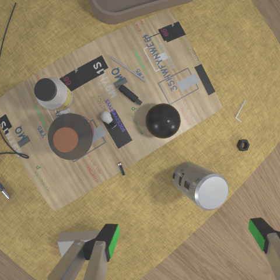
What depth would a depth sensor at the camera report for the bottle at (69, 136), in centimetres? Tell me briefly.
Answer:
Depth: 26.7 centimeters.
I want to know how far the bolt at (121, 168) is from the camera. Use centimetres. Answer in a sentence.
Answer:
I'd estimate 44.2 centimeters.
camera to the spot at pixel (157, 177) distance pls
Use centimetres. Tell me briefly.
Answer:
46.6 centimeters, roughly.
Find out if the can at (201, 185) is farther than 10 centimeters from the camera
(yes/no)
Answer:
yes
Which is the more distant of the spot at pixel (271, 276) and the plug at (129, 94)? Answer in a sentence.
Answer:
The spot at pixel (271, 276) is the farther one.
